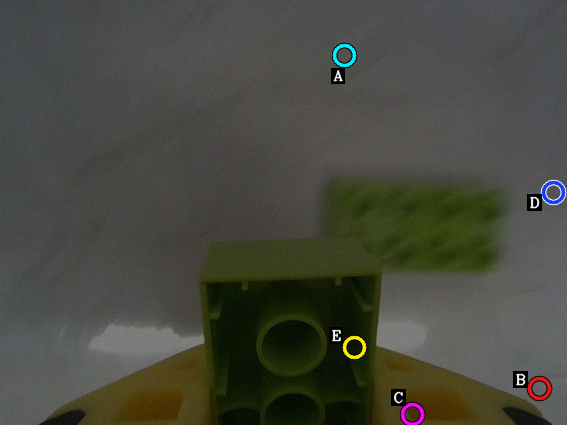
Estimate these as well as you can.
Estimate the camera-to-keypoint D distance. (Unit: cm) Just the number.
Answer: 15.0
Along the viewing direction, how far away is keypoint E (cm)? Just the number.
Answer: 7.6
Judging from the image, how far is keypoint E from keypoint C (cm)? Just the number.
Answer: 1.6
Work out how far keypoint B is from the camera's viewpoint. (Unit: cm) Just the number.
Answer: 15.9
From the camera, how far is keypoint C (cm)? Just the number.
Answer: 6.4
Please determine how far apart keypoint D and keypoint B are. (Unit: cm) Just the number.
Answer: 8.3
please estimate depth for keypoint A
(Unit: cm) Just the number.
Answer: 13.3
